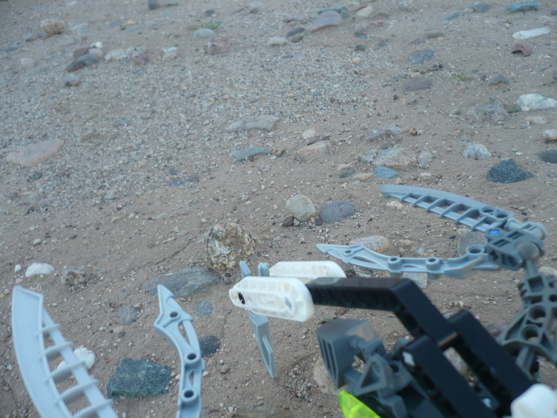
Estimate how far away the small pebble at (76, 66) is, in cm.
63.5
